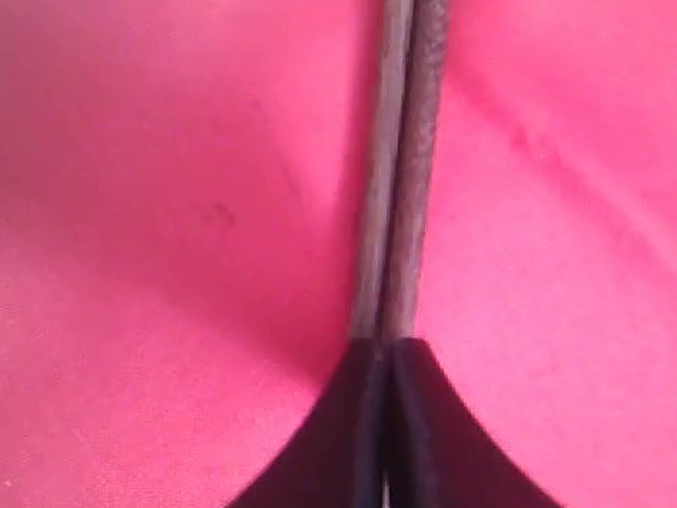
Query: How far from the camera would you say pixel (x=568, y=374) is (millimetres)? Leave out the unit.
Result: 132
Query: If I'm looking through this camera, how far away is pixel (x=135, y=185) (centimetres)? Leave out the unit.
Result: 14
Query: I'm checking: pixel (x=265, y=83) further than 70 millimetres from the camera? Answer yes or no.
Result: Yes.
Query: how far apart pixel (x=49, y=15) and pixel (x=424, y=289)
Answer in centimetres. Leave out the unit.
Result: 9
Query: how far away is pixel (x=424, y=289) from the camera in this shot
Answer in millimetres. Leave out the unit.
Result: 135
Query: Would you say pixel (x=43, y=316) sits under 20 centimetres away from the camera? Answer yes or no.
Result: Yes.
